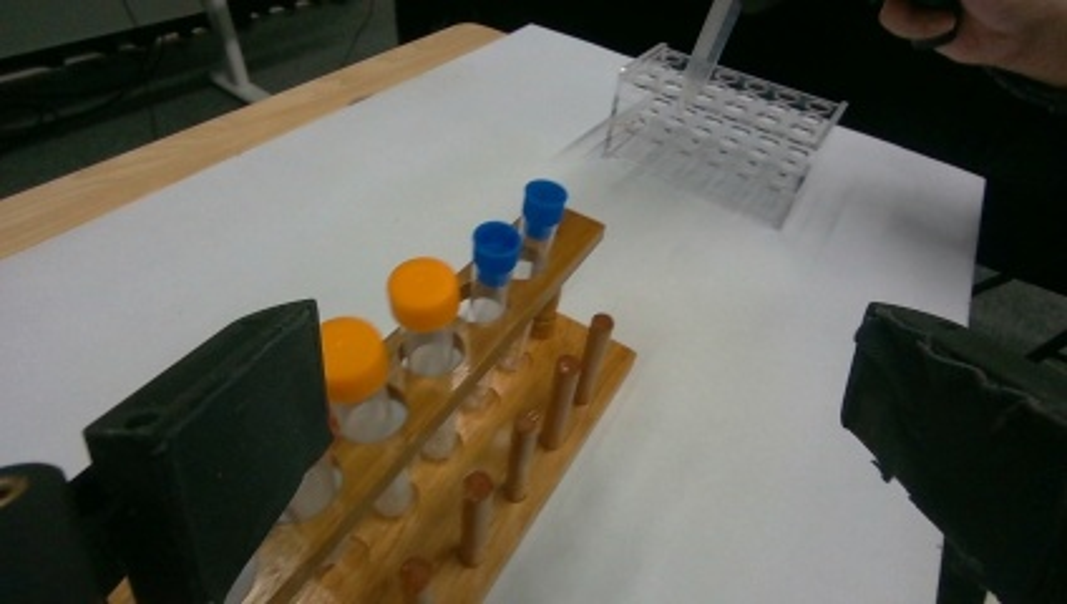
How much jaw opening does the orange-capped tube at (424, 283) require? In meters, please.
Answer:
0.017 m
